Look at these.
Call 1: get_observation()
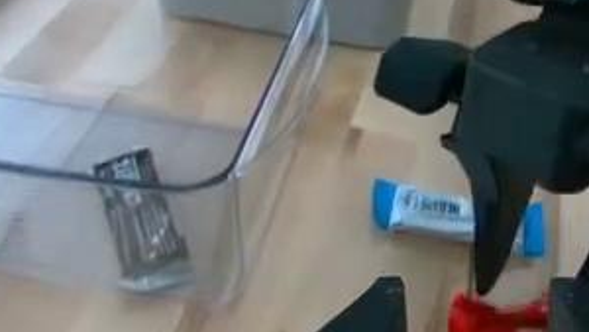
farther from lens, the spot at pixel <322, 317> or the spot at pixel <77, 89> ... the spot at pixel <77, 89>
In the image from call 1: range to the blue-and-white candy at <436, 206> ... 33.2 cm
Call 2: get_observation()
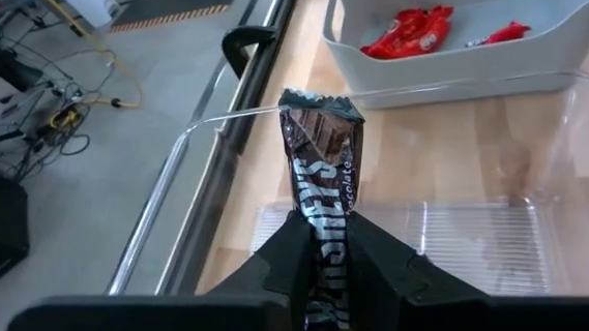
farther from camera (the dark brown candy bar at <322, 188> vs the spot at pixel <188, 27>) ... the spot at pixel <188, 27>
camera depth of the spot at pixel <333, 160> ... 9.9 cm
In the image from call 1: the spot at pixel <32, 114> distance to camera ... 40.6 cm
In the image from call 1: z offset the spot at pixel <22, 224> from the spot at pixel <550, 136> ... 16.8 cm
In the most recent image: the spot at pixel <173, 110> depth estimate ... 198.3 cm
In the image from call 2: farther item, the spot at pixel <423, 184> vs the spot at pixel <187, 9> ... the spot at pixel <187, 9>
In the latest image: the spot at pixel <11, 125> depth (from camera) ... 257.8 cm
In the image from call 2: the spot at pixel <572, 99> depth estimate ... 24.6 cm
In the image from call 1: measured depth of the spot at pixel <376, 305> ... 9.0 cm
